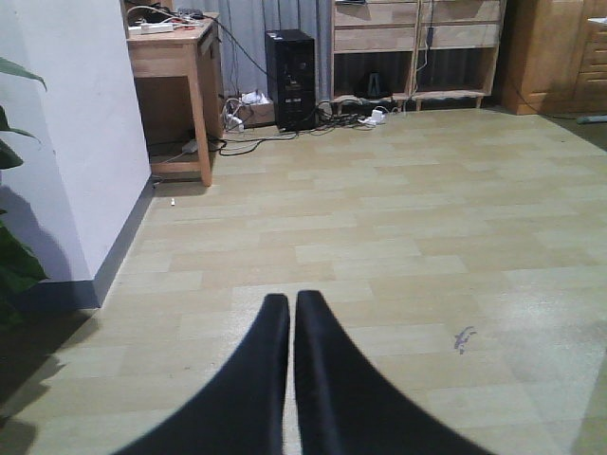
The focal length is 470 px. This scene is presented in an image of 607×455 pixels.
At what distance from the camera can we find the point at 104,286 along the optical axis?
5.373 ft

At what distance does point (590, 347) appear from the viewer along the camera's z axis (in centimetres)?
134.9

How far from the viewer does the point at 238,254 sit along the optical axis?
6.092 ft

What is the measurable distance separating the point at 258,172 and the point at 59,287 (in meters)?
1.297

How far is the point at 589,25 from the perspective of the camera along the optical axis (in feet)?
10.223

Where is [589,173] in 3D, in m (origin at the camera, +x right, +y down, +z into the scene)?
(1.528, -0.181, 2.438)

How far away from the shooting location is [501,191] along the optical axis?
7.500ft

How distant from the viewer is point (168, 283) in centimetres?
169.9

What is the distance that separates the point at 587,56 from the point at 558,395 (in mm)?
2846

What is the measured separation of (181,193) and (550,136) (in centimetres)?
229.0

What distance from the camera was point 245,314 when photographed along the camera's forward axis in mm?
1535

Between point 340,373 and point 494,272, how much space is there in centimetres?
177.0

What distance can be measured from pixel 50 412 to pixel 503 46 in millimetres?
3571

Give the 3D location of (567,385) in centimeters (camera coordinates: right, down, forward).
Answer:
(71.6, 46.1, 123.3)

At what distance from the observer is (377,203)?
221.3 centimetres

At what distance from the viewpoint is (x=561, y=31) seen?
3127mm

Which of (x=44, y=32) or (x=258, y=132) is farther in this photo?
(x=258, y=132)

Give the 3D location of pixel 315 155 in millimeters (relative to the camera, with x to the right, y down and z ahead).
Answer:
(133, -318, 2813)

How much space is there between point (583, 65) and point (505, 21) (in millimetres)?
613

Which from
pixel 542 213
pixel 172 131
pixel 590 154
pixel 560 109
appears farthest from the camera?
pixel 560 109

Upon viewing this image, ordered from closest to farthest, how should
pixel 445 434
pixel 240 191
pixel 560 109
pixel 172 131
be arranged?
pixel 445 434, pixel 240 191, pixel 172 131, pixel 560 109

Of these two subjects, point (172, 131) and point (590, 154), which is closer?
point (590, 154)

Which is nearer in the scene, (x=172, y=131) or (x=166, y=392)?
(x=166, y=392)
